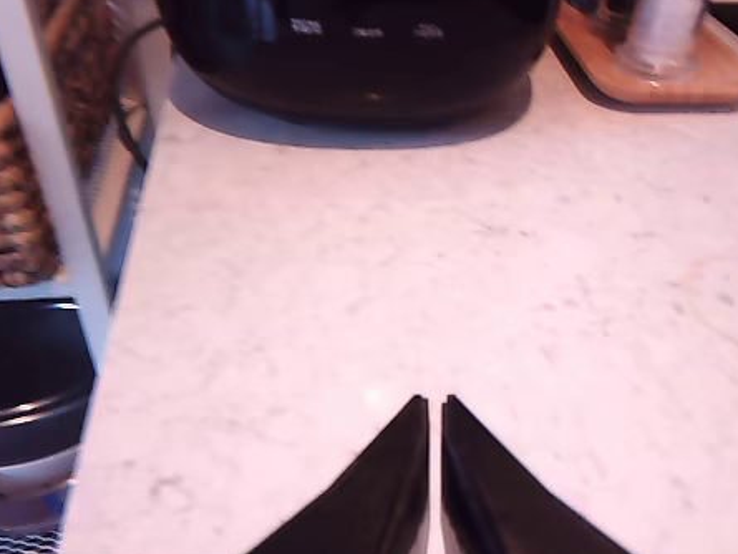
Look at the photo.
Operator: Is the point at <650, 269> nearer to the point the photo was taken from than the point at <728, 397>? Answer yes or no.
Robot: No
Operator: Seen from the camera, which is farther off, the point at <504, 470> or the counter near <546, 306>? Answer in a sentence.
Robot: The counter near <546, 306> is deeper.
Operator: Checking: how far is the point at <612, 307> from my camera right now? Answer in a sentence.
Robot: The depth is 33.2 cm.
Operator: what's the real distance the counter near <546, 306> to the point at <327, 344>
Tell me briefly.
Robot: About 9.9 cm.
Operator: please estimate depth for the point at <478, 324>
Tell me briefly.
Robot: Looks like 32.2 cm.
Operator: Can you tell how far the point at <128, 407> is from the camera? Tell me briefly.
Robot: Maybe 28.5 cm.
Operator: What distance is the point at <327, 344> from the camera at? Answer in a sentence.
Robot: The camera is 31.1 cm from the point at <327, 344>.
